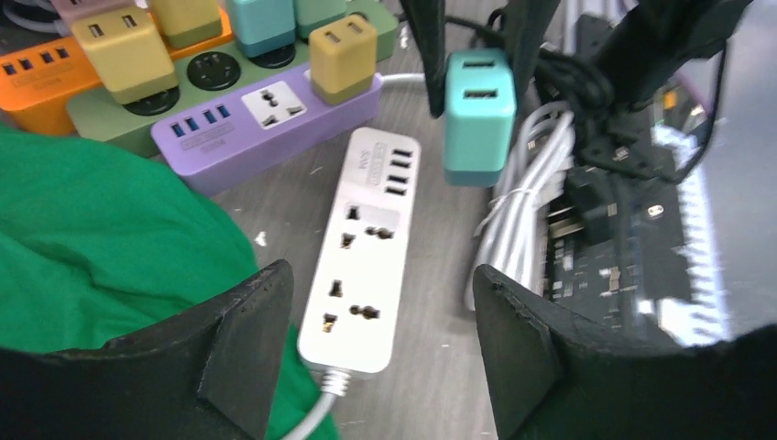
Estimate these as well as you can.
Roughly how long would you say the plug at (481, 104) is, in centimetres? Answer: 5.6 centimetres
